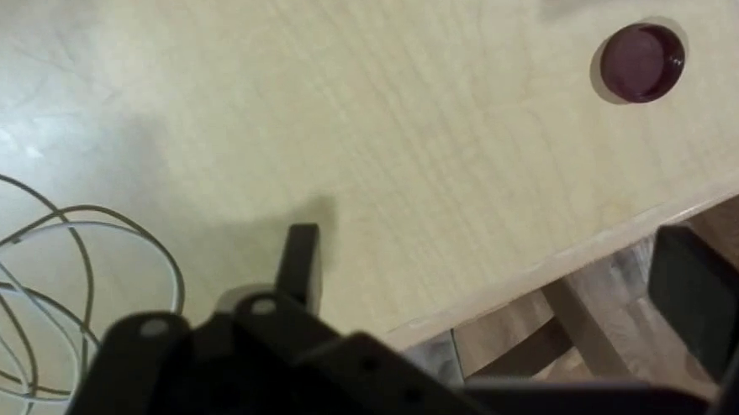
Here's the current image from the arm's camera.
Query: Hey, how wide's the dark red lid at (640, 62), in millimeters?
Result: 44 mm.
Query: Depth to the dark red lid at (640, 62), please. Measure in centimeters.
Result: 32.4 cm.
